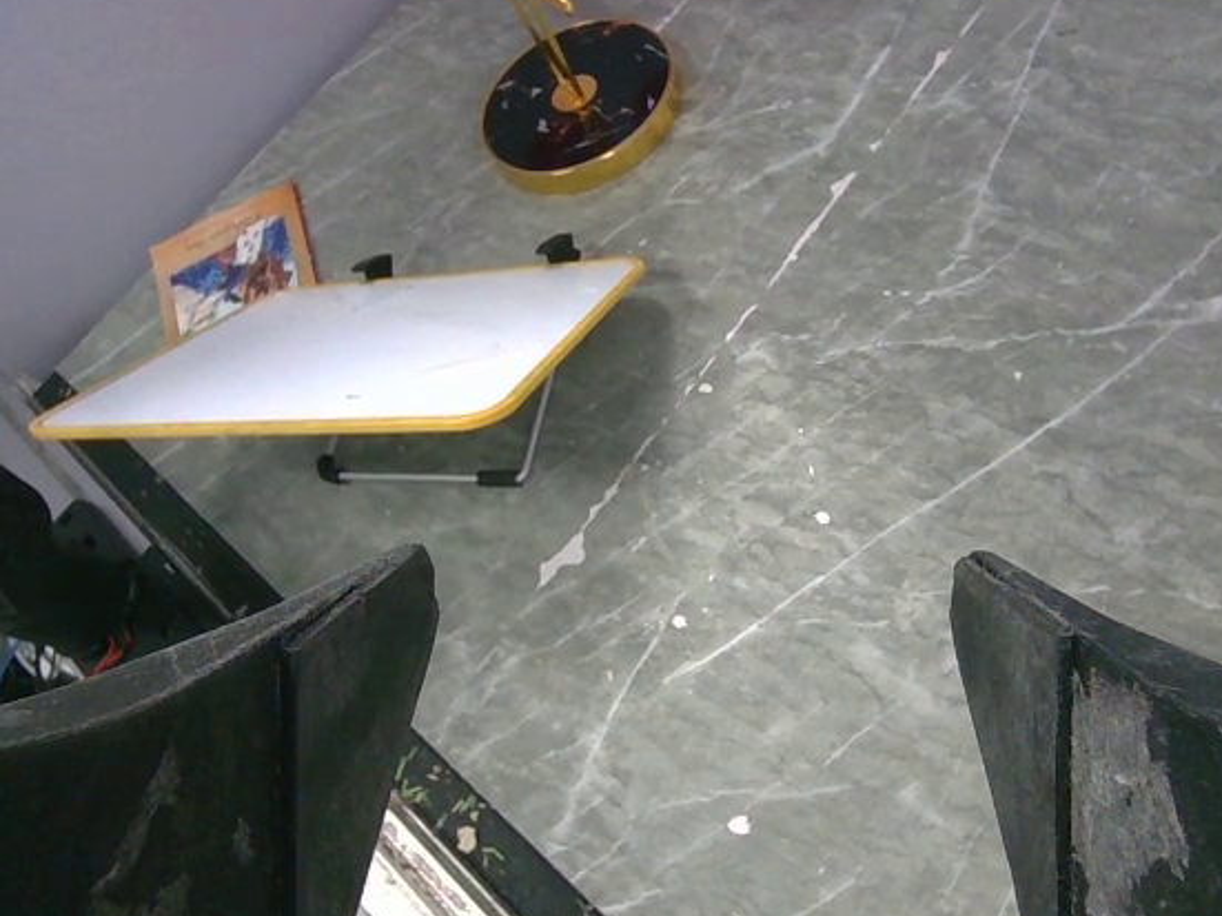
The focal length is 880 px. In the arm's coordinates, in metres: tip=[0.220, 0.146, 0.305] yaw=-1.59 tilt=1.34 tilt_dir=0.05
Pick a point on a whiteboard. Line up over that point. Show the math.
Whiteboard: pixel (431, 353)
Spot straight below the gripper: (897, 761)
Gap right in the image ≈ -0.216 m
Gap up in the image ≈ 0.197 m
Image right, in the arm's axes = (cos(yaw), sin(yaw)) = (cos(-1.59), sin(-1.59)) = (-0.019, -1.000)
Image up, in the arm's axes = (-sin(yaw), cos(yaw)) = (1.000, -0.019)
Move = gap right × image right + gap up × image up = -0.216 × (-0.019, -1.000) + 0.197 × (1.000, -0.019) = (0.201, 0.212) m
New position = tip + move = (0.220, 0.146) + (0.201, 0.212) = (0.421, 0.358) m
Distance to move = √(0.201² + 0.212²) = 0.292 m
Lined up to begin with (within 0.02 m)? 0.292 ≥ 0.02, so no
